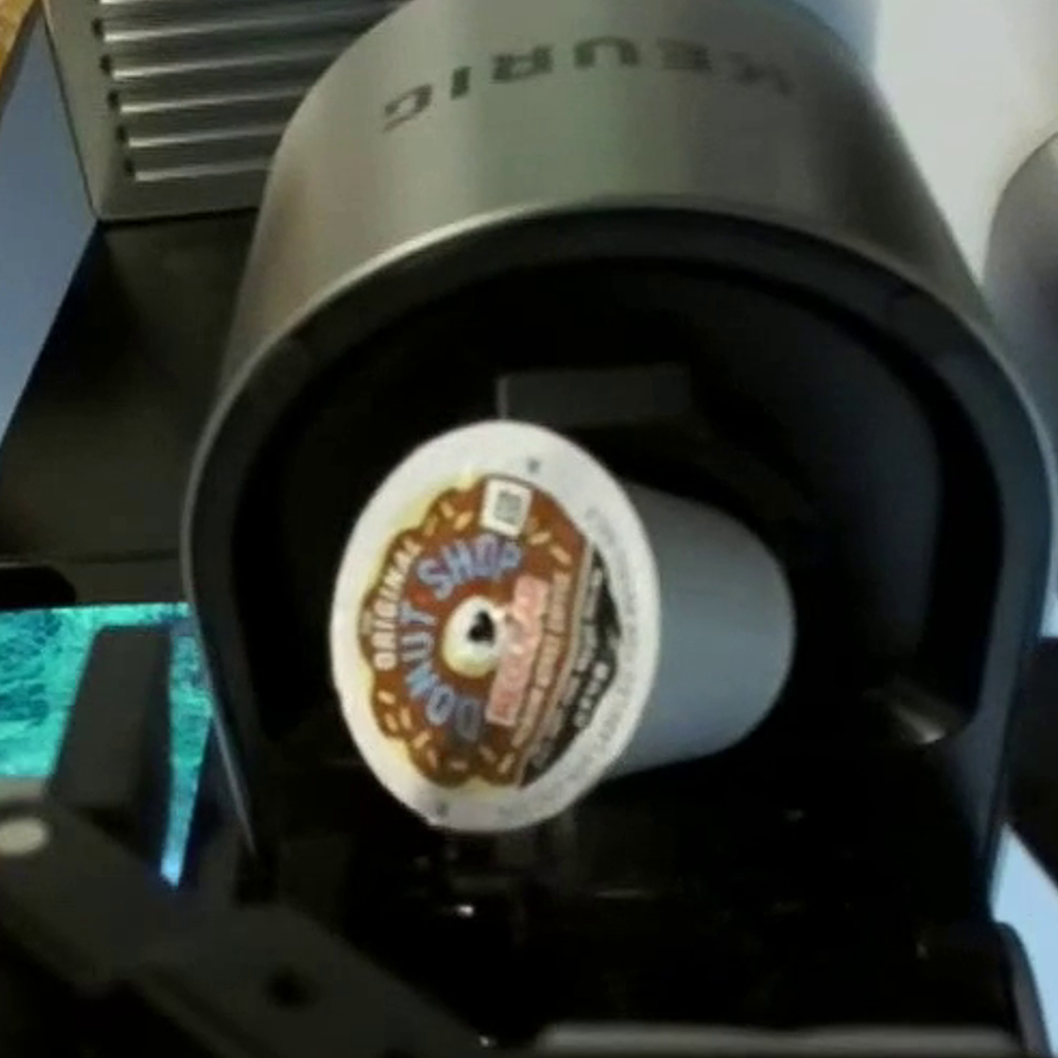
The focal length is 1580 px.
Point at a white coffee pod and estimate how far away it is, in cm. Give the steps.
Position in the image: (564, 616)
Endpoints: (337, 690), (744, 528)
Apparent size = √((744 − 337)² + (690 − 528)²) = 438 px
Actual size ≈ 5.8 cm
Depth = focal length × actual size ÷ apparent size = 1580 × 5.8 ÷ 438 = 20.9 cm
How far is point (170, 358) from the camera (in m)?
0.41
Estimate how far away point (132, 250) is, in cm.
46.6
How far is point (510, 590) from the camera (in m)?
0.20
